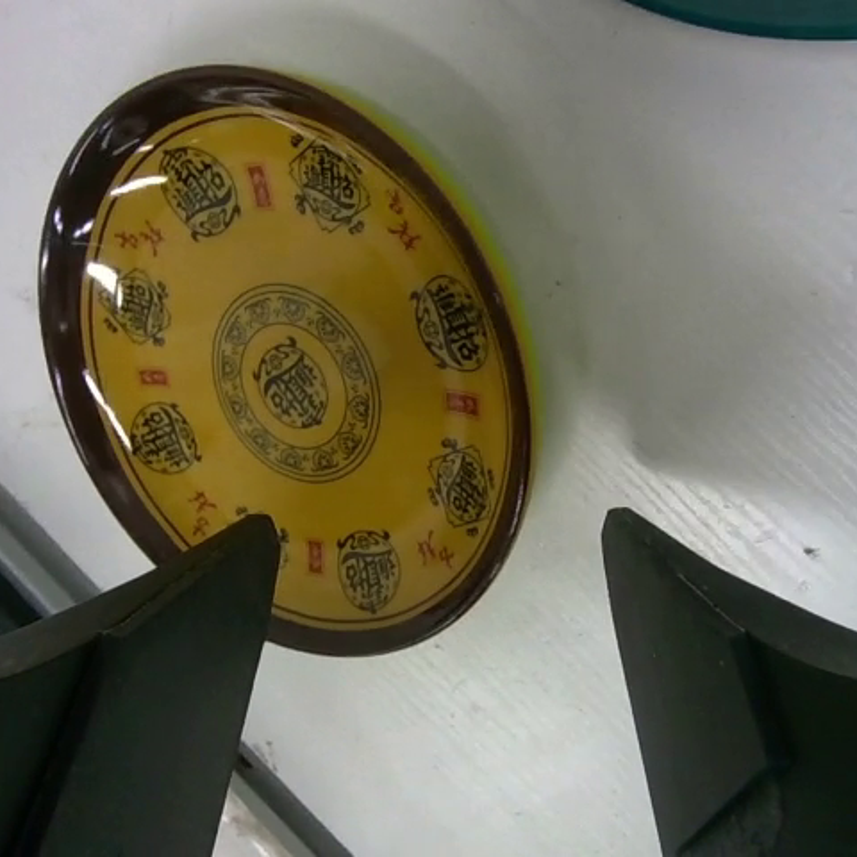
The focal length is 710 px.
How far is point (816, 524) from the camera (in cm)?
15.1
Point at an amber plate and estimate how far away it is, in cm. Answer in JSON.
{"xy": [275, 322], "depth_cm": 18.3}
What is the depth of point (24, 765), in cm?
6.5
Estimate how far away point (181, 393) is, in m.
0.204
